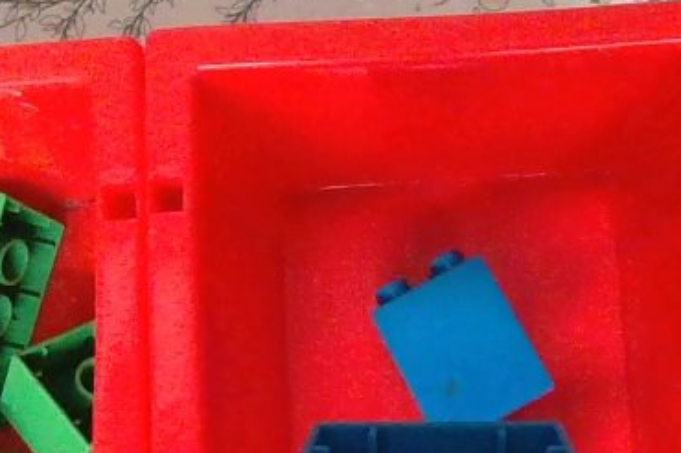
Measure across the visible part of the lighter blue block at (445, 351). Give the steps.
Actual size ≈ 3.2 cm
Edge pixels: (402, 375), (515, 313)
Apparent size = sqrt((515 - 402)^2 + (375 - 313)^2) = 129 px
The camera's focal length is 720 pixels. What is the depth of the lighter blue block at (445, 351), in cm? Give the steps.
Distance from the camera = focal length * actual size / apparent size = 720 * 3.2 / 129 = 17.9 cm
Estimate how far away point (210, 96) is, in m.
0.148
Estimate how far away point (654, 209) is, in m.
0.175
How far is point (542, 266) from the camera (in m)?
0.212
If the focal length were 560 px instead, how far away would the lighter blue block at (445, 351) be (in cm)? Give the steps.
Distance from the camera = focal length * actual size / apparent size = 560 * 3.2 / 129 = 13.9 cm
